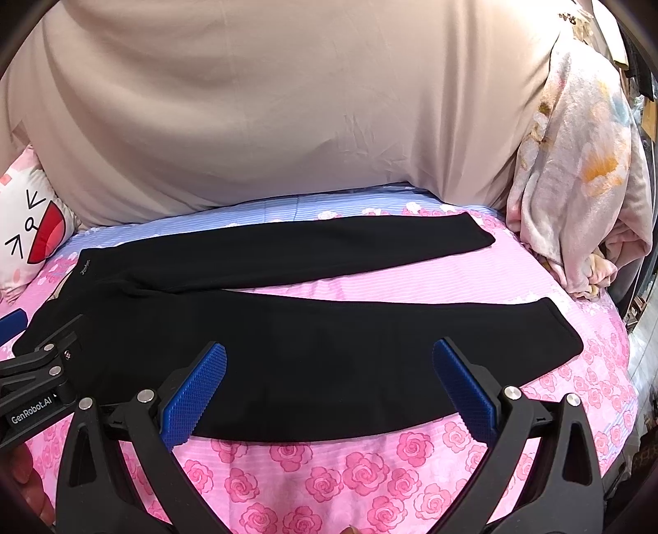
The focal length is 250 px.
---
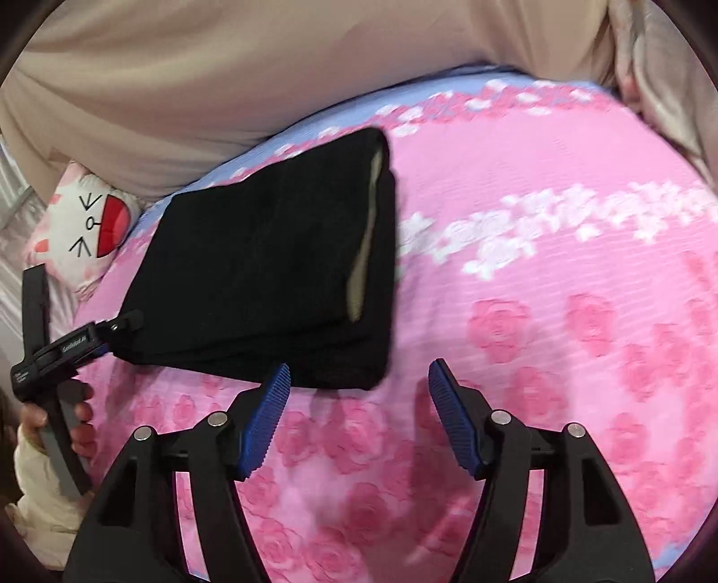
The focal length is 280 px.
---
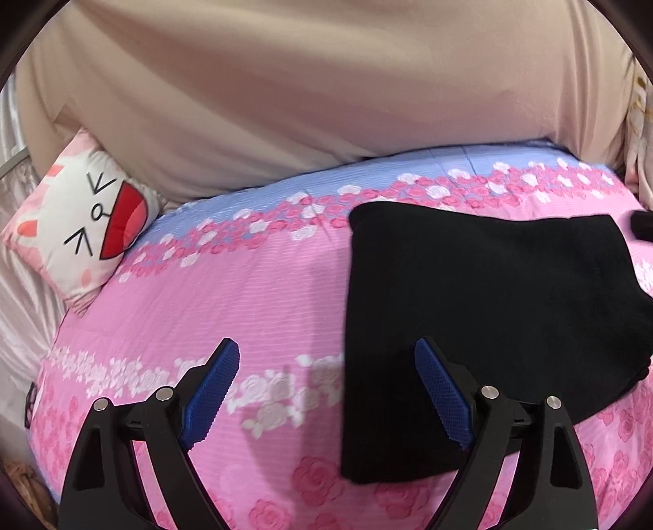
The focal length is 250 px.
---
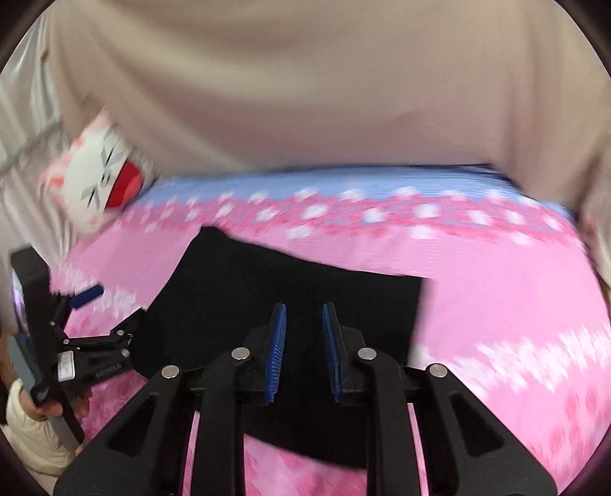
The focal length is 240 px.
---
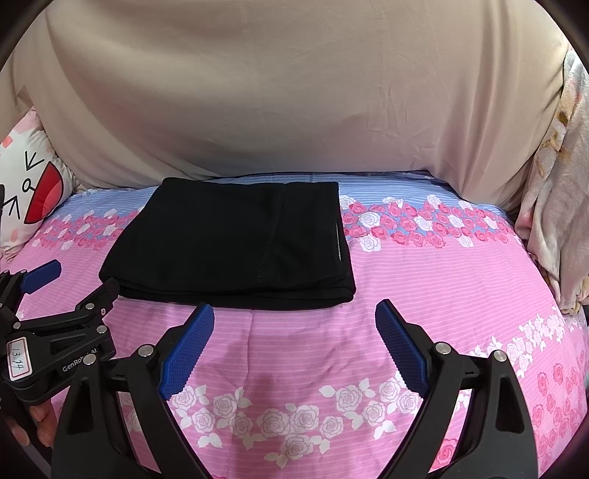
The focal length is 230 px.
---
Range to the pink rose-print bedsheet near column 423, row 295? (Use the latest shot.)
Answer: 23 cm
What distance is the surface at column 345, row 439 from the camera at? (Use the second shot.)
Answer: 12 cm
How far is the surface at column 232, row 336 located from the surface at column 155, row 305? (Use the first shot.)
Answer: 15 cm
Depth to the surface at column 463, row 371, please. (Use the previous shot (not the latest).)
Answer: 17 cm
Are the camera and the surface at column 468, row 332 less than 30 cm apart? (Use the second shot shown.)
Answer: Yes
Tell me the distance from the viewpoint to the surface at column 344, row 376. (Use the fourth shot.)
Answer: 7 cm
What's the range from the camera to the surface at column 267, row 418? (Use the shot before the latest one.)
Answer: 17 cm
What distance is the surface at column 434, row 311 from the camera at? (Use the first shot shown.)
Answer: 30 cm
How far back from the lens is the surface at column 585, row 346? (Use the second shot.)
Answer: 10 cm
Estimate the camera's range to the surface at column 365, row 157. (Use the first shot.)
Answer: 51 cm
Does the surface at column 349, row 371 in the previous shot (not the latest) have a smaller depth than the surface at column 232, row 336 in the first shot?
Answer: Yes
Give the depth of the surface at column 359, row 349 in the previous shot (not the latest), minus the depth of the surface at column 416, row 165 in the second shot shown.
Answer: -17 cm
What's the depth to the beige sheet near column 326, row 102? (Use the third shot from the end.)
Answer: 31 cm
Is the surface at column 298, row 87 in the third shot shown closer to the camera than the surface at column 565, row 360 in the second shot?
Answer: No
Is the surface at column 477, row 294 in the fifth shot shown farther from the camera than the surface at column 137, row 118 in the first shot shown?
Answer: No
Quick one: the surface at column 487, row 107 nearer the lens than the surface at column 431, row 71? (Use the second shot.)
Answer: Yes
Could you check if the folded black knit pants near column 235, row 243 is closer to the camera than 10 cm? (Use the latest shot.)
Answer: No
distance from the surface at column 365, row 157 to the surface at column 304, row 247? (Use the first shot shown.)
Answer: 26 cm
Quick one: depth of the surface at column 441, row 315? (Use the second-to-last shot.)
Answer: 22 cm
